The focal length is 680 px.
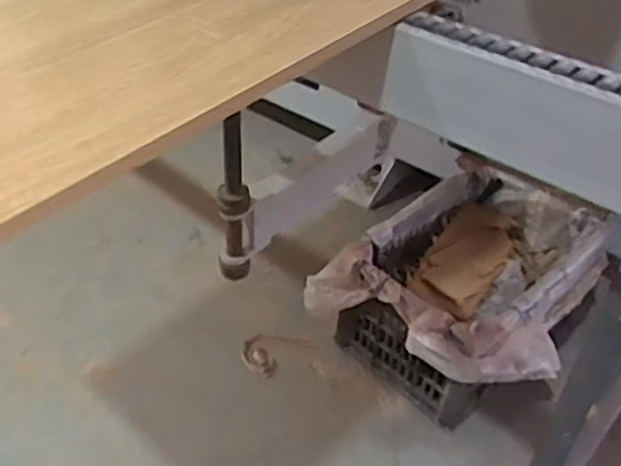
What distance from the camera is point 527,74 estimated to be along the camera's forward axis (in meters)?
0.54

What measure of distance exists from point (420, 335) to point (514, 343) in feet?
0.53

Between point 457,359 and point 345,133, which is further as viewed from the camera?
point 457,359

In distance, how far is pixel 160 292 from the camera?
1.49m

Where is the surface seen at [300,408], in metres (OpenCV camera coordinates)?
(-0.025, 0.341, 1.361)

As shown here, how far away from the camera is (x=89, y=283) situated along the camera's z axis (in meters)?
1.48

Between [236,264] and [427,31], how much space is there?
52.2cm

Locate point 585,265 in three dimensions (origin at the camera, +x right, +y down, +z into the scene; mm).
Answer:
(488, 56, 1335)

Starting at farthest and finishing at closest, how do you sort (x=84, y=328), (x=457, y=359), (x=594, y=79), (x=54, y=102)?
(x=84, y=328) → (x=457, y=359) → (x=594, y=79) → (x=54, y=102)

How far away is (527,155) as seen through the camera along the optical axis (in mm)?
591

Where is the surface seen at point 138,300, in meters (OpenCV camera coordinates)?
(-0.379, 0.149, 1.469)

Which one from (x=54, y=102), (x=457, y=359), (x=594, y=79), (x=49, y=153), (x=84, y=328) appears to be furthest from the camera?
(x=84, y=328)

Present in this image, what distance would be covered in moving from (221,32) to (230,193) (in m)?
0.39

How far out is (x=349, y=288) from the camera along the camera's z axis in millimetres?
1313

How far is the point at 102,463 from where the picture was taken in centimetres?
120.7

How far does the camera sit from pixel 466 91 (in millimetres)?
599

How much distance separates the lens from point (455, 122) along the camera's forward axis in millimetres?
627

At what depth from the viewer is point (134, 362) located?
1374 millimetres

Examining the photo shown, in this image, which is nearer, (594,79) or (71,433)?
(594,79)

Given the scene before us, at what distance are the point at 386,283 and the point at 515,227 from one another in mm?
340

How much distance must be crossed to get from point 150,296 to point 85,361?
20.6 cm

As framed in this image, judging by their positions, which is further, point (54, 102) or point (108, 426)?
point (108, 426)

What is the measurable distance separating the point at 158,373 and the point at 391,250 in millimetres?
529
